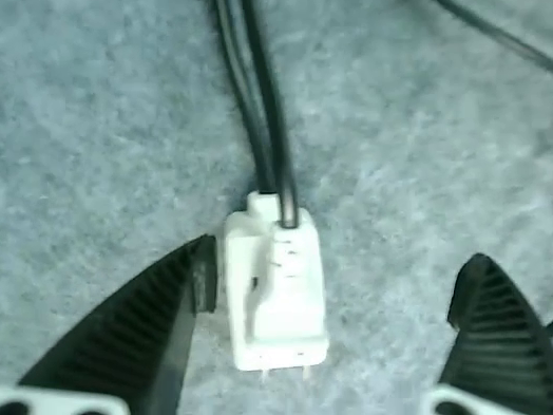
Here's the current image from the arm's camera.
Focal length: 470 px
**What's the z-distance of the white two-prong plug at pixel [271, 262] from the camera?
a. 13.7cm
b. 31.6cm
c. 20.8cm**
a

**The white two-prong plug at pixel [271, 262] — how long is it?
a. 3.2cm
b. 5.3cm**
b

**Ignore everything else; how wide is the white two-prong plug at pixel [271, 262]? Use centimetres.**
2.9cm

